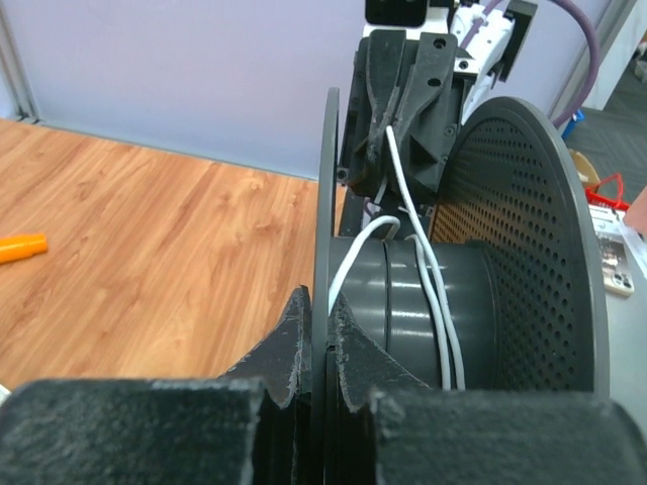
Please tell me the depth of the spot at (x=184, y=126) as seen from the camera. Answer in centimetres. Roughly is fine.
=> roughly 90 centimetres
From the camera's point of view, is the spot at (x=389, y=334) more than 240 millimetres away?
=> no
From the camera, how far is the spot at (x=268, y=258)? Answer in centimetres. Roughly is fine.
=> roughly 67 centimetres
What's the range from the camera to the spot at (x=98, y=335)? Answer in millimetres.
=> roughly 530 millimetres
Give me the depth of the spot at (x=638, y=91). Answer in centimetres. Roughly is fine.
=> roughly 410 centimetres
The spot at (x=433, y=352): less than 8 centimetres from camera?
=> no
